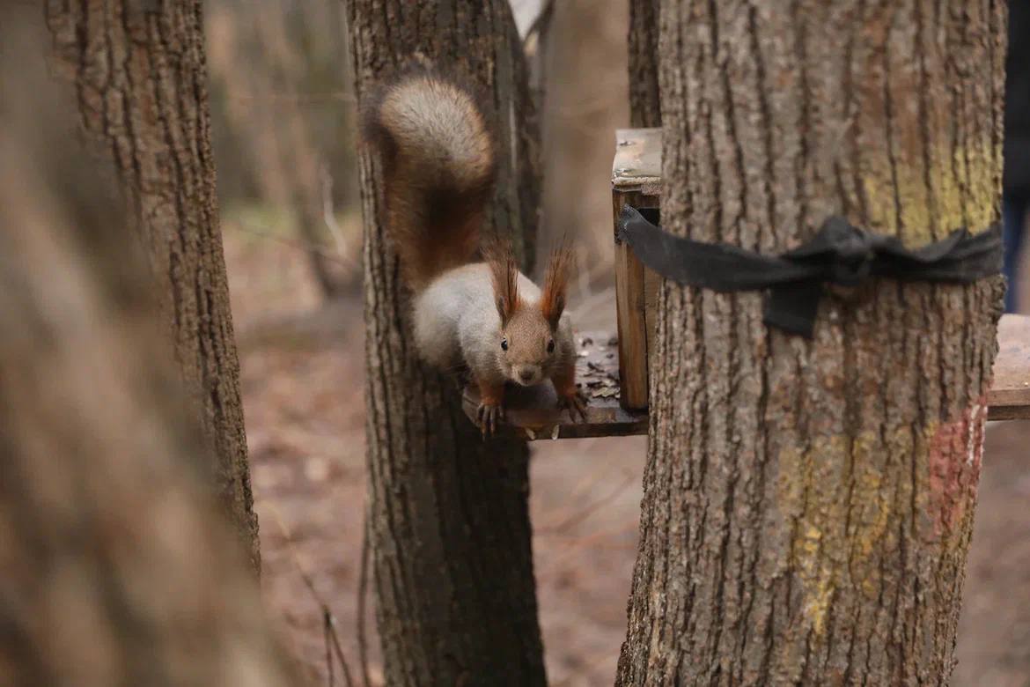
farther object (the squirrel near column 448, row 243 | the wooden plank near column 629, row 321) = squirrel
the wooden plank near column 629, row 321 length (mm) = 151
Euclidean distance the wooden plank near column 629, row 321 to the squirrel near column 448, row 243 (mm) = 235
